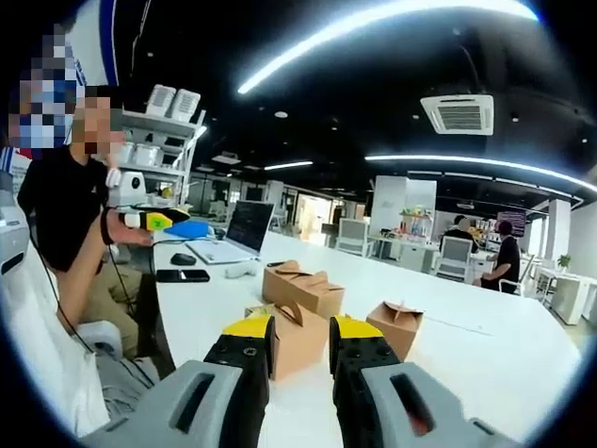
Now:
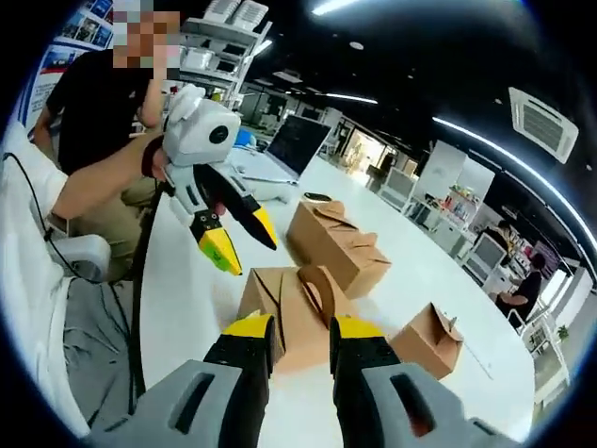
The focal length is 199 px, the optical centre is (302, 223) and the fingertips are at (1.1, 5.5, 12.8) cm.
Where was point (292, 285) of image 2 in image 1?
[272, 310]
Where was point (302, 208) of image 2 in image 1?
[267, 273]
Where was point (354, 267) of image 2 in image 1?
[314, 297]
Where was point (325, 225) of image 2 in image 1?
[286, 278]
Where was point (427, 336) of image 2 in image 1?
[384, 319]
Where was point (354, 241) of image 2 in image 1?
[310, 281]
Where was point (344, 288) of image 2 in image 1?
[314, 311]
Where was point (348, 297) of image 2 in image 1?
[321, 316]
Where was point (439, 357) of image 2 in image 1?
[399, 328]
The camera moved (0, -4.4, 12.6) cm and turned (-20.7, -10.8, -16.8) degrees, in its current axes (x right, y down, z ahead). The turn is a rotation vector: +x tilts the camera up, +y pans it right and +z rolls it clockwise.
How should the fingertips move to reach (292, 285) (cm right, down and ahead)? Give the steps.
Match in image 1: (272, 310)
Lens distortion: too large to triangulate
Depth by eye ≈ 18.4 cm
Right of the camera ≈ -0.9 cm
Down from the camera ≈ 5.9 cm
From the fingertips = (right, down, depth) - fingertips = (-0.9, 5.9, 18.4) - (1.1, 5.5, 12.8) = (-2.0, 0.4, 5.6) cm
Between the fingers? no
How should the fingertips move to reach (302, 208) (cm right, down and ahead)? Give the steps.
Match in image 1: (267, 273)
Lens distortion: too large to triangulate
Depth by eye ≈ 38.2 cm
Right of the camera = (x - centre x) · depth / focal length = (302 - 302) · 38.2 / 199 = 0.0 cm
Down from the camera = (y - centre y) · depth / focal length = (208 - 223) · 38.2 / 199 = -2.9 cm
From the fingertips = (right, down, depth) - fingertips = (0.0, -2.9, 38.2) - (1.1, 5.5, 12.8) = (-1.1, -8.4, 25.4) cm
Between the fingers? no
